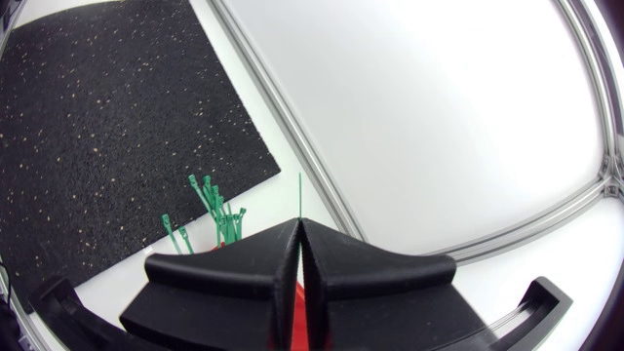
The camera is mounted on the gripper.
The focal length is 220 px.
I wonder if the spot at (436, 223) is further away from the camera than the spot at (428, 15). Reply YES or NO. YES
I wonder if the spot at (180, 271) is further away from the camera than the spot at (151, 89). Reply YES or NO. NO
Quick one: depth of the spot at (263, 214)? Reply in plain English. It's roughly 41.8 cm from the lens.
